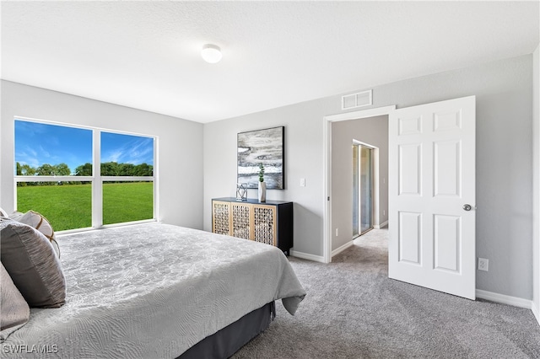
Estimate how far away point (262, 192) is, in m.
3.997
